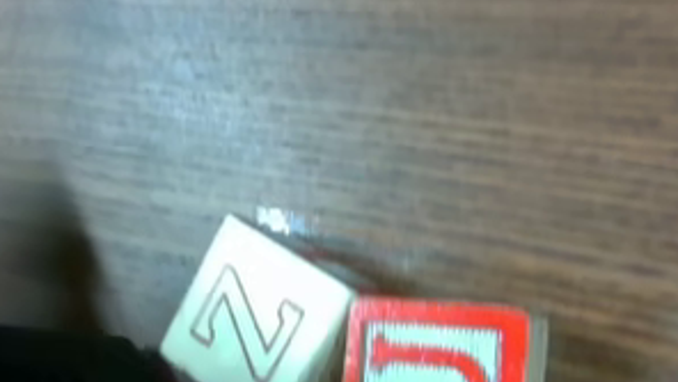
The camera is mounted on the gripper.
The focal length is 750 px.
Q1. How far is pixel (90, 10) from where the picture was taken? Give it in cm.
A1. 19.5 centimetres

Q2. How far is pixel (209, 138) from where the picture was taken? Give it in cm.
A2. 17.5 centimetres

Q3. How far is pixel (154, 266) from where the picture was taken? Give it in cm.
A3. 17.5 centimetres

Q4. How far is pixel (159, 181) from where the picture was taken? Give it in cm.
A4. 17.9 centimetres

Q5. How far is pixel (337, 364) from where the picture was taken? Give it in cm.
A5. 13.1 centimetres

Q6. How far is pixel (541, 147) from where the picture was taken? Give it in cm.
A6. 14.8 centimetres

